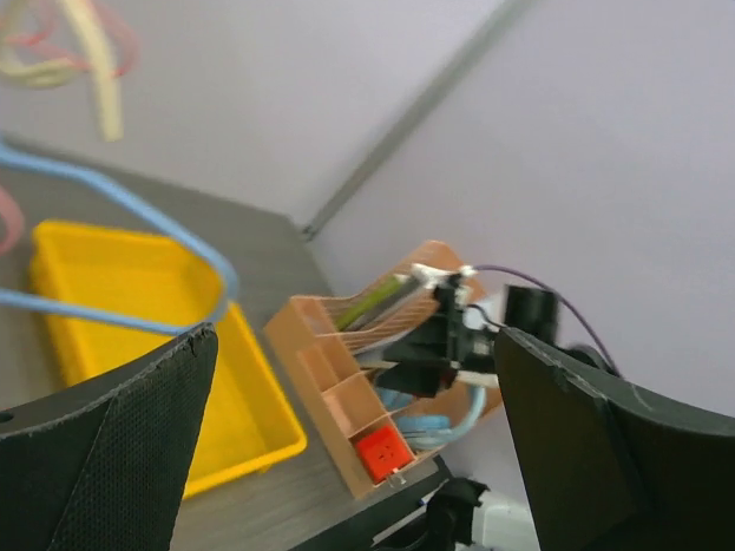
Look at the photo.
Query: Which is more close to camera, pixel (137,179) or pixel (281,221)?
Result: Pixel (137,179).
Query: What distance is pixel (647,447) from the camera at?
Result: ~0.070 m.
Query: I want to know how far pixel (662,187) is from the camera.
Result: ~0.801 m.
